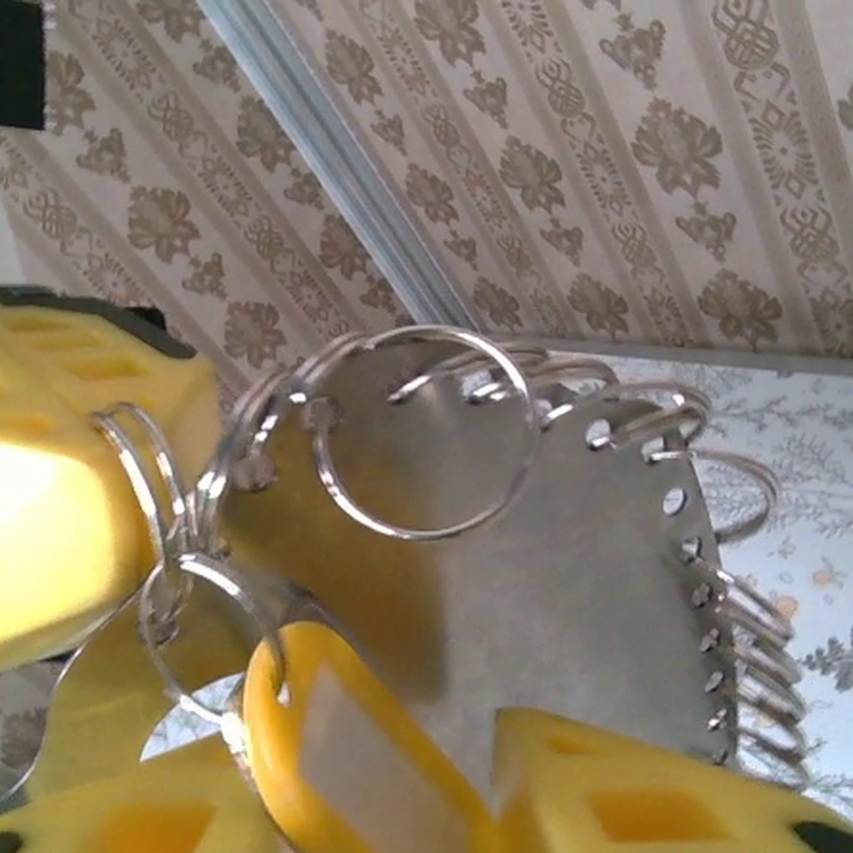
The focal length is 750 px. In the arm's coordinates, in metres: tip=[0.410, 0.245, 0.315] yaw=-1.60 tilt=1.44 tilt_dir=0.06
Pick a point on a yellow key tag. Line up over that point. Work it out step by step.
Yellow key tag: pixel (359, 767)
Going straight down, the gripper lands at: (402, 744)
Gap right in the image ~ 0.004 m
Gap up in the image ~ -0.014 m
Image right, in the arm's axes = (cos(yaw), sin(yaw)) = (cos(-1.60), sin(-1.60)) = (-0.029, -1.000)
Image up, in the arm's axes = (-sin(yaw), cos(yaw)) = (1.000, -0.029)
Move = gap right * image right + gap up * image up = 0.004 * (-0.029, -1.000) + (-0.014) * (1.000, -0.029) = (-0.014, -0.004) m
Target = tip + move = (0.410, 0.245) + (-0.014, -0.004) = (0.396, 0.241) m
Length of the move = sqrt((-0.014)**2 + (-0.004)**2) = 0.015 m
Lined up before the move (within 0.02 m)? 0.015 < 0.02, so yes
